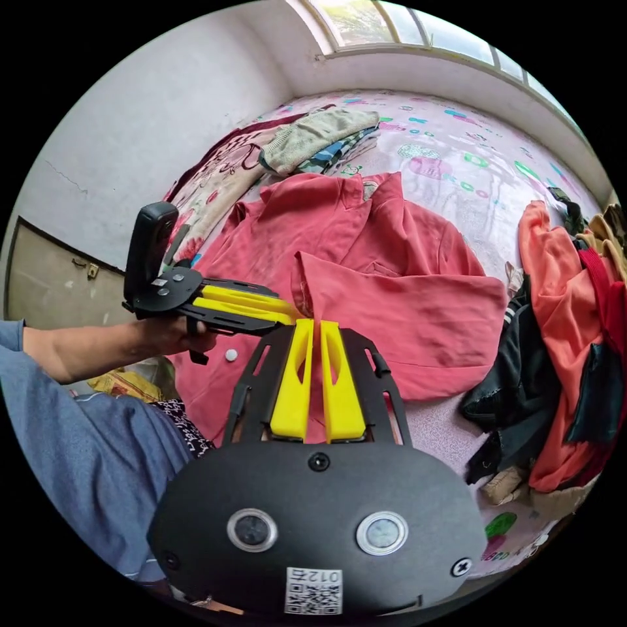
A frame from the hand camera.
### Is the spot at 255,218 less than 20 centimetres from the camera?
nope

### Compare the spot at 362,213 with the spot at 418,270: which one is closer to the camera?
the spot at 418,270

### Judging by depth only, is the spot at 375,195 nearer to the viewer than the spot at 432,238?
nope

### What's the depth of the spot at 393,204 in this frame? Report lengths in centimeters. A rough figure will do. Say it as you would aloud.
thirty-seven centimetres

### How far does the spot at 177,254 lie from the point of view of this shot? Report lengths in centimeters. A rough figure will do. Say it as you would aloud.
sixty-eight centimetres

